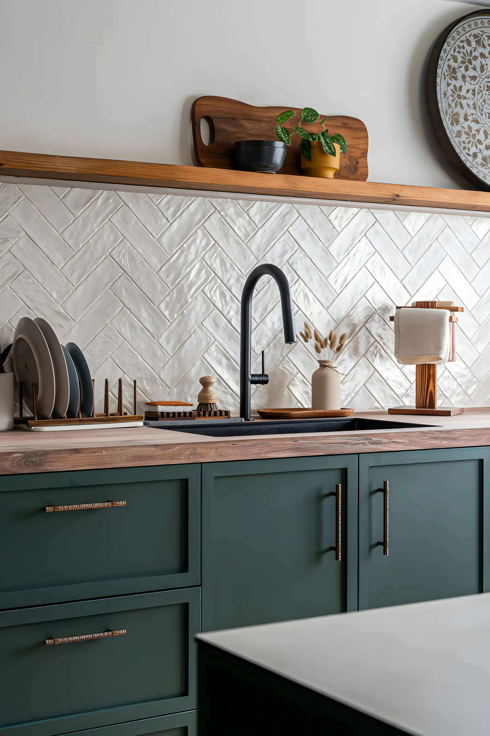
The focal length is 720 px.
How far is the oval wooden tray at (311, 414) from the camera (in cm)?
236.7
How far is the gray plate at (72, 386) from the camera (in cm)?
202.9
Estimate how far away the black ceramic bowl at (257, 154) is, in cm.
235.0
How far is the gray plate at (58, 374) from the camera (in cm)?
197.7
